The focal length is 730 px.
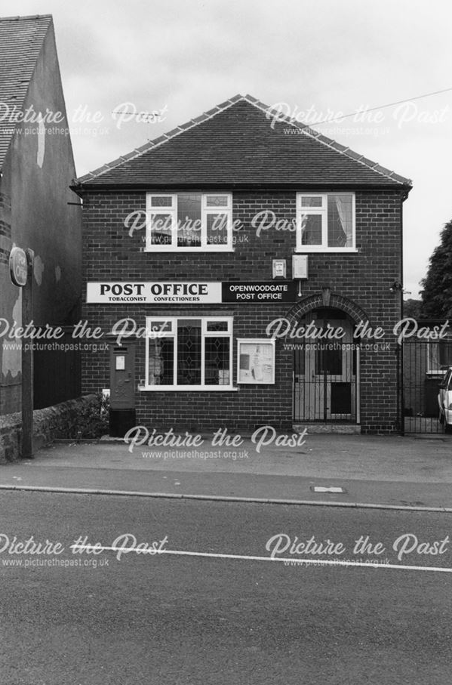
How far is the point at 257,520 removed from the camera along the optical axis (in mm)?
8299

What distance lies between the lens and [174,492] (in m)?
9.84

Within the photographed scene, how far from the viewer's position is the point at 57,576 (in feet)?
19.3

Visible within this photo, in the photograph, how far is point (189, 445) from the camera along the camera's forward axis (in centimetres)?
1512

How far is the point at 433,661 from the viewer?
174 inches

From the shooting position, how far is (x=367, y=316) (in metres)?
17.2

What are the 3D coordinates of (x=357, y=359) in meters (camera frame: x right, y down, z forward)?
(3.16, 0.42, 17.56)

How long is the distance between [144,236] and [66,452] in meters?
6.11

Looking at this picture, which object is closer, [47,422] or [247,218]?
[47,422]

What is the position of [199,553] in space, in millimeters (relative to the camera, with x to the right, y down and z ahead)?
(-243, 1933, 6708)

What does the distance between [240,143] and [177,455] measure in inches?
335

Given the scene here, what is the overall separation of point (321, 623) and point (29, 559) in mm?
2707

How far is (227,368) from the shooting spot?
1726cm

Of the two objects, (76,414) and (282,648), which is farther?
(76,414)

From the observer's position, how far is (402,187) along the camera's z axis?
17.1m

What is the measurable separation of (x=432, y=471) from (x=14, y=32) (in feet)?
49.9

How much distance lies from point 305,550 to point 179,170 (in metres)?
12.3

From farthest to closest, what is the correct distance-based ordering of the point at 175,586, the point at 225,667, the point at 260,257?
the point at 260,257
the point at 175,586
the point at 225,667

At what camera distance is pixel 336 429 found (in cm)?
1733

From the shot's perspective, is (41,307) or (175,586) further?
(41,307)

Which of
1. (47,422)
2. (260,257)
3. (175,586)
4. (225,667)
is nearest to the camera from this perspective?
(225,667)

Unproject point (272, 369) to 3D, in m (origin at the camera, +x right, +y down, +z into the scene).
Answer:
(1.10, 0.64, 17.12)

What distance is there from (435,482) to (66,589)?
7.23m
